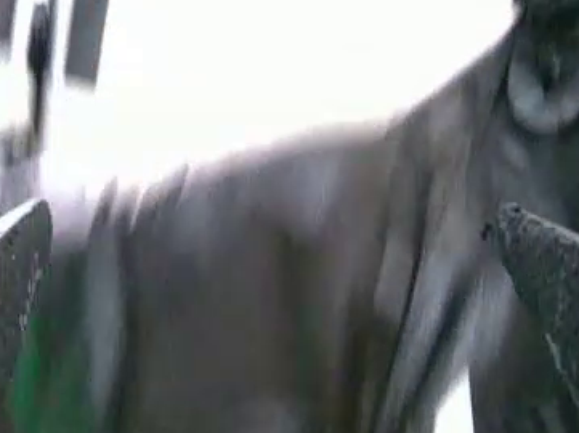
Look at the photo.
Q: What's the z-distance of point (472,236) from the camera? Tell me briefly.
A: From the lens, point (472,236) is about 41.8 centimetres away.
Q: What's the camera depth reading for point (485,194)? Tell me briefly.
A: The range from the camera to point (485,194) is 43.4 centimetres.
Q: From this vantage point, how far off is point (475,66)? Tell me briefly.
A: Point (475,66) is at a depth of 43.9 centimetres.
